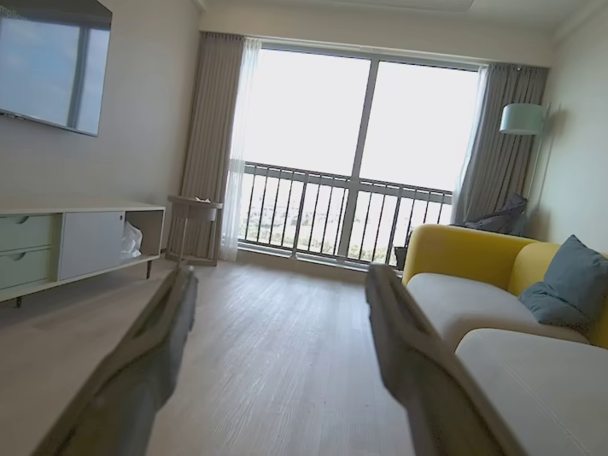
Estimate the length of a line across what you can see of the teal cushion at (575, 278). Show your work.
Actual size ≈ 31.2 cm
Endpoints: (548, 324), (593, 251)
Size in the image = √((593 - 548)² + (324 - 251)²) = 86 px
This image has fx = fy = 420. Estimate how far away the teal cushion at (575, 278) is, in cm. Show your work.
Distance from the camera = focal length × actual size / size in the image = 420 × 31.2 / 86 = 152.4 cm
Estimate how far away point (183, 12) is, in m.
3.21
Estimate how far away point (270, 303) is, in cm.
254.8
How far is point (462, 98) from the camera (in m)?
3.40
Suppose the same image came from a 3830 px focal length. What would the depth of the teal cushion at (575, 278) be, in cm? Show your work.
Distance from the camera = focal length × actual size / size in the image = 3830 × 31.2 / 86 = 1389.5 cm
